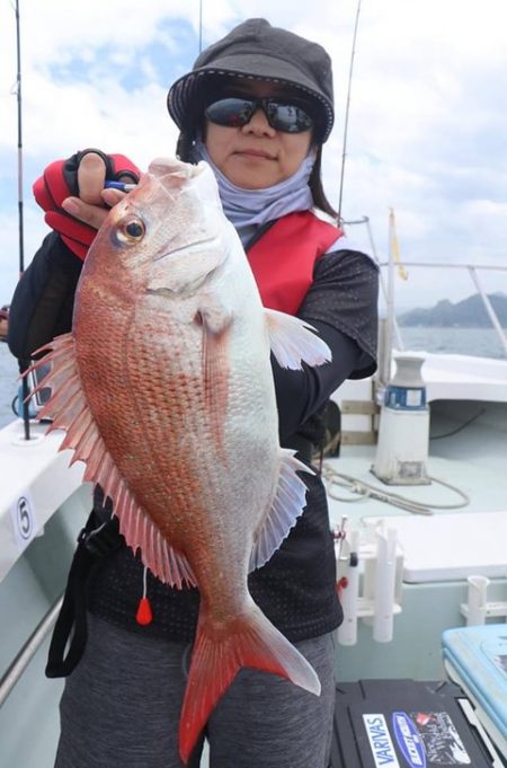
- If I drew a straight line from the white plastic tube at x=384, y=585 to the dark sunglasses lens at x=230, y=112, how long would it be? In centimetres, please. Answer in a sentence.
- It's about 101 centimetres.
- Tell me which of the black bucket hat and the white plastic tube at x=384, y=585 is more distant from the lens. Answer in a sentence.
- The white plastic tube is further away.
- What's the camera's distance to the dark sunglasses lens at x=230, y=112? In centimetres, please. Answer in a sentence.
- The depth is 115 centimetres.
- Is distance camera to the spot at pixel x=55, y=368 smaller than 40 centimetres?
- No.
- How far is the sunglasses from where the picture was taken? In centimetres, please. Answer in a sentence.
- It's about 115 centimetres away.
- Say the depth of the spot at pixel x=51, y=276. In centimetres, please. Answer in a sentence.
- It's about 109 centimetres away.
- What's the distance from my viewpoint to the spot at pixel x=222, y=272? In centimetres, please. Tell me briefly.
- Close to 93 centimetres.
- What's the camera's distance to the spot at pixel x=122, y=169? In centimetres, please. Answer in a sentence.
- I'd say 103 centimetres.
